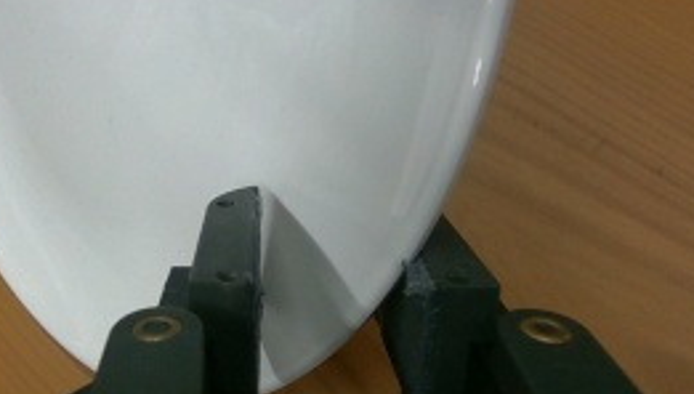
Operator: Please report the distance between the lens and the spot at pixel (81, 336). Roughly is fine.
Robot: about 0.15m
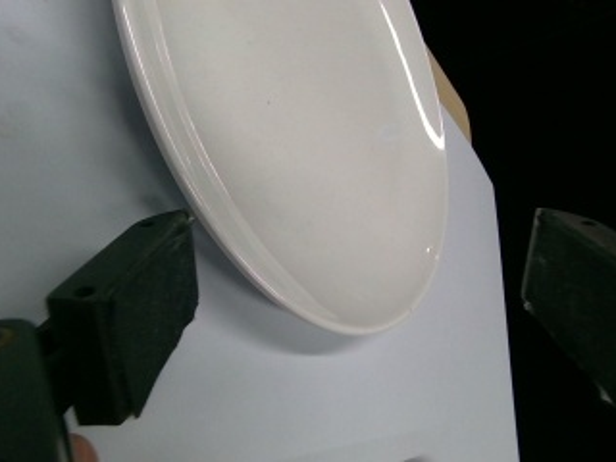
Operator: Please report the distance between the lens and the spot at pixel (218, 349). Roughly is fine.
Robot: about 0.12m
